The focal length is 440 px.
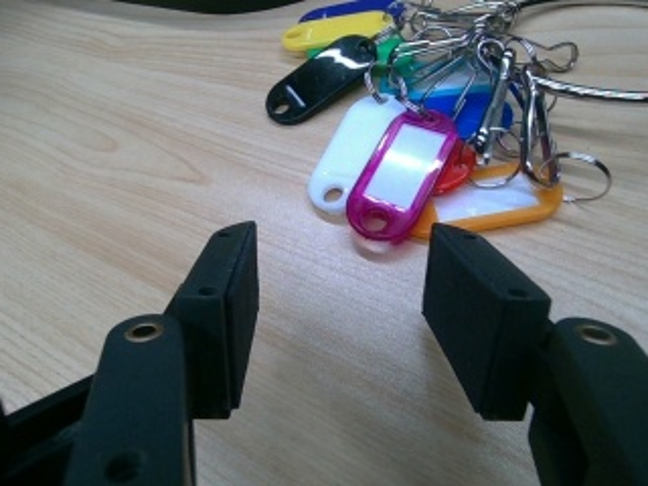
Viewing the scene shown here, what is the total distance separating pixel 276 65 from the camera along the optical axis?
189 mm

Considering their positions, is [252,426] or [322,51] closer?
[252,426]

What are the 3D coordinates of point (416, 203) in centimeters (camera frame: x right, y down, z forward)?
(2.6, -1.1, 12.6)

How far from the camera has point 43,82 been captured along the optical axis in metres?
0.21

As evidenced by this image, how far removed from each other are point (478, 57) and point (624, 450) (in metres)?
0.13

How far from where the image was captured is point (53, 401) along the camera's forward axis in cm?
6.2

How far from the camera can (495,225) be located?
0.13 meters

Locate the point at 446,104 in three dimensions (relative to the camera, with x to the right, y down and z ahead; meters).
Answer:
(0.041, -0.046, 0.148)

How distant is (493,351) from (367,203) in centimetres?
6.6

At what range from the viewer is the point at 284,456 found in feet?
0.34

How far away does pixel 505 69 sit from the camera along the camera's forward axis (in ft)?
0.44

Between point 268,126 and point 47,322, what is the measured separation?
3.99 inches

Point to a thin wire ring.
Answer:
[626, 92]

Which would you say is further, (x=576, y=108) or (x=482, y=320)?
(x=576, y=108)

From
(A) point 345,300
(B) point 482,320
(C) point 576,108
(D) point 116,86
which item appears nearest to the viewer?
(B) point 482,320

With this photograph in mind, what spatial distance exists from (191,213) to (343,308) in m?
0.06

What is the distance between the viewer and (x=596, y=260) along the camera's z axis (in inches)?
4.66

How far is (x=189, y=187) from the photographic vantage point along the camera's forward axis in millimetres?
157
